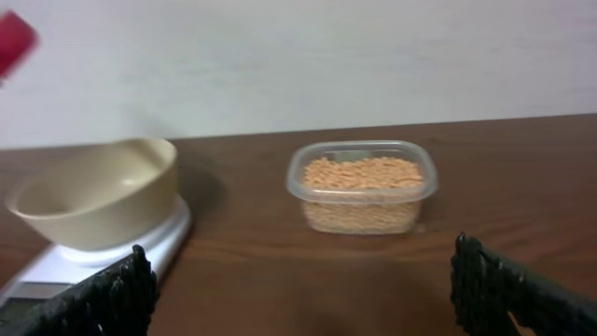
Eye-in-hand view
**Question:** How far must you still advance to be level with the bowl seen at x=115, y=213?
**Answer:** 6.6in

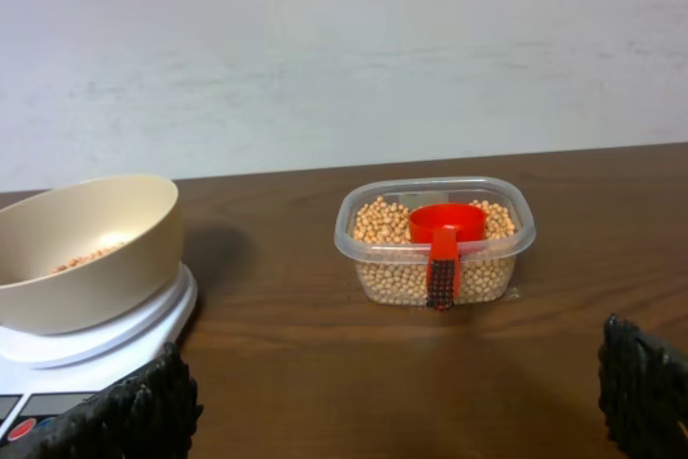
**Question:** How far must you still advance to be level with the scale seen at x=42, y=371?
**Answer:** 6.0in

